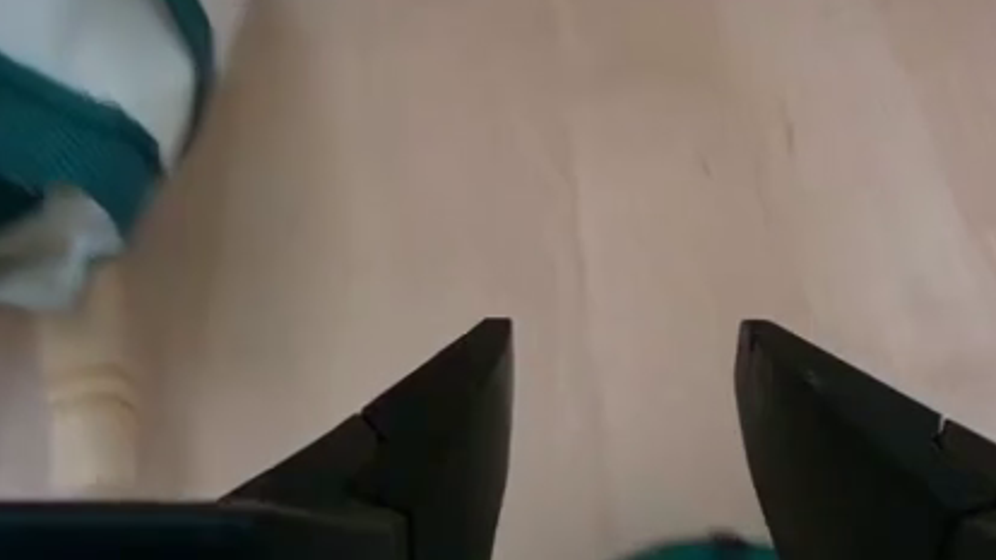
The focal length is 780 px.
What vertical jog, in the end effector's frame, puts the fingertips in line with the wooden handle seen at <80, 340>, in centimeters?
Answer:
It's 3.1 cm down.
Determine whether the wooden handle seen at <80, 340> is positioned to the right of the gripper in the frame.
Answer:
Nope.
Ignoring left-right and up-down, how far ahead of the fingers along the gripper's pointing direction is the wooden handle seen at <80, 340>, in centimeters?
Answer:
Around 5.8 cm to go.
